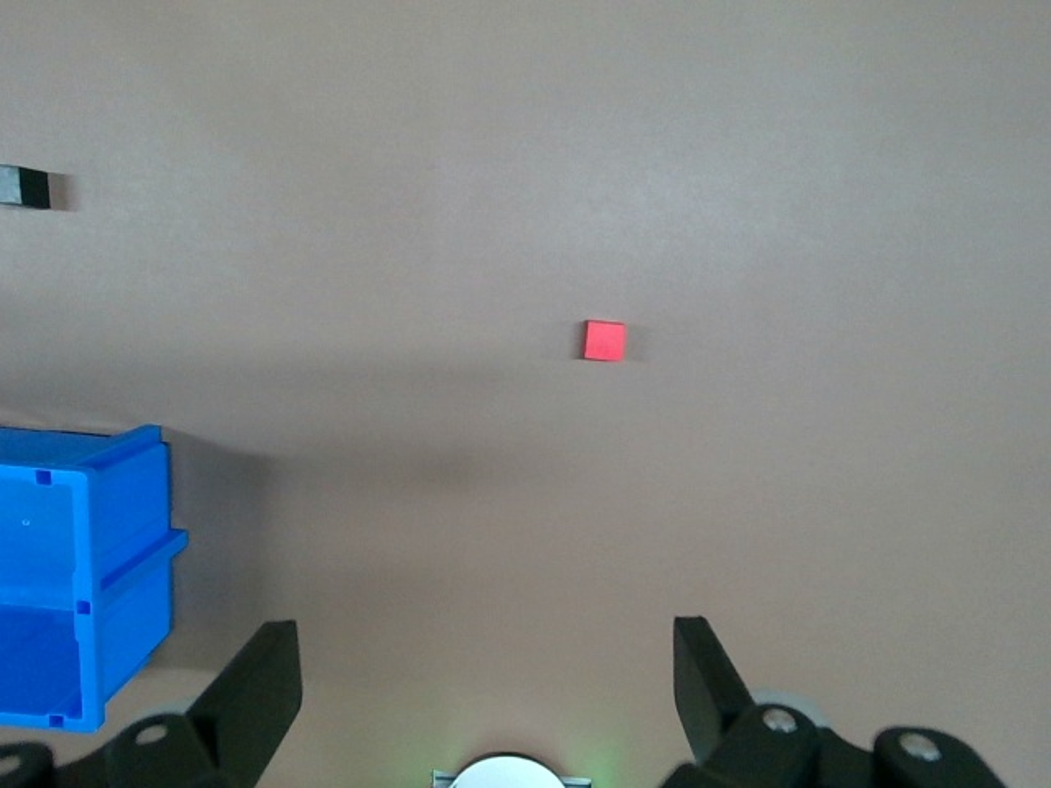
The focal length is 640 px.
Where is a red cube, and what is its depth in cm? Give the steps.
Location: (606, 340)
Endpoints: (582, 339), (626, 342)
Span in the image = sqrt((626 - 582)^2 + (342 - 339)^2) = 44 px
Physical span ≈ 4.3 cm
Distance = focal length * physical span / span in the image = 640 * 4.3 / 44 = 62.5 cm
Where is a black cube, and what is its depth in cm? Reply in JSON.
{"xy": [28, 187], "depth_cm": 61.4}
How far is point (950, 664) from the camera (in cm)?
68.4
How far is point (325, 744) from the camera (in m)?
0.736
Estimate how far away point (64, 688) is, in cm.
59.6
